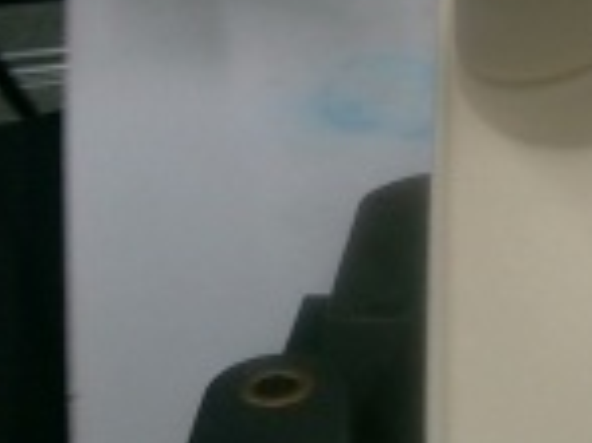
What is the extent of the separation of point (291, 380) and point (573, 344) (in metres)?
0.025

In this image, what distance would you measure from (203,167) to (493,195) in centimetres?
20.1

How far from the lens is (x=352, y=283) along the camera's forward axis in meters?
0.088

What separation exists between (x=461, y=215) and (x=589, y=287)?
0.050ft

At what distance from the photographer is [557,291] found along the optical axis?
0.080 meters

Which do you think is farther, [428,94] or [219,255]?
[428,94]

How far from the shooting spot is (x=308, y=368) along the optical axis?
0.076 meters

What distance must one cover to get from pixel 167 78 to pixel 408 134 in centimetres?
8.6

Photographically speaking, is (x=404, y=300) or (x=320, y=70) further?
(x=320, y=70)

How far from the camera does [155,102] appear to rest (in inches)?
12.07

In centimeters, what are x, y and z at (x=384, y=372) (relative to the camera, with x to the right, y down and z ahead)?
(0.8, 1.4, 8.0)

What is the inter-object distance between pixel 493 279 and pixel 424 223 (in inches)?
0.63

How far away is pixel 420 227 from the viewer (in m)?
0.096

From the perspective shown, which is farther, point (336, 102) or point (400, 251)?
point (336, 102)

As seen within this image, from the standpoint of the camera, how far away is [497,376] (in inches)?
2.98

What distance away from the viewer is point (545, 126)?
0.297 feet

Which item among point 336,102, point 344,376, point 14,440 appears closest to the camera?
point 344,376

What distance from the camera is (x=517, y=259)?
0.271 feet

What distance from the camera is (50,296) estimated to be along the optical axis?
315 millimetres

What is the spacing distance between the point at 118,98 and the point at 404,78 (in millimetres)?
96

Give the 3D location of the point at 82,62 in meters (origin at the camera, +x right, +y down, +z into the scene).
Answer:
(-0.071, -0.055, 0.324)

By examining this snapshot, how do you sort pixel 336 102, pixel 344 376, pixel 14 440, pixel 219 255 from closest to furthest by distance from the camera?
pixel 344 376 → pixel 219 255 → pixel 14 440 → pixel 336 102

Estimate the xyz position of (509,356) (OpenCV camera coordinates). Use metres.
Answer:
(0.019, 0.012, 0.077)
